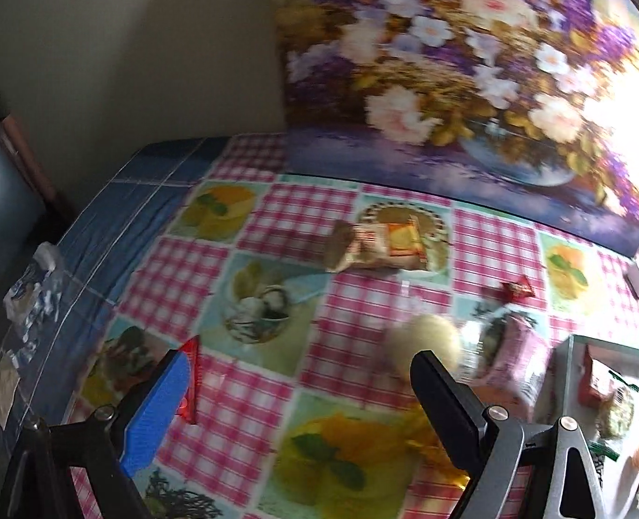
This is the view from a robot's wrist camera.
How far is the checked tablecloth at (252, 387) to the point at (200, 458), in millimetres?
86 mm
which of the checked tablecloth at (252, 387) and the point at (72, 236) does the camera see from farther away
the point at (72, 236)
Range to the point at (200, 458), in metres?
0.195 m
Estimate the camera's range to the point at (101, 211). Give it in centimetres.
44.1 cm
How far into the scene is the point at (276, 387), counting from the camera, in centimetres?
23.4 cm
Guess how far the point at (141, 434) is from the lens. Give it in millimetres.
60 mm
